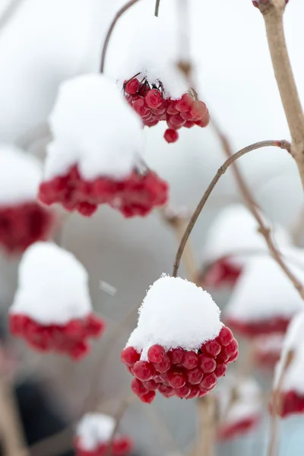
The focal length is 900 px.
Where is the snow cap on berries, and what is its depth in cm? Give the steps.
Location: (93, 131)
Edge pixels: (86, 74), (98, 175)
Span in pixels = √((98 - 86)² + (175 - 74)²) = 102 px
Actual span ≈ 5.5 cm
Depth = focal length · actual span / span in pixels = 900 · 5.5 / 102 = 48.5 cm
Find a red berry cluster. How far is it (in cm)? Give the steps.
Location: (106, 192)
Edge pixels: (39, 192), (166, 194)
Span in pixels = √((166 - 39)² + (194 - 192)²) = 127 px
Actual span ≈ 7.1 cm
Depth = focal length · actual span / span in pixels = 900 · 7.1 / 127 = 50.3 cm
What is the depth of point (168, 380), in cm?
43.6
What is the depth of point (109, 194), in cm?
48.6
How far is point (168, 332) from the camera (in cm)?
43.3
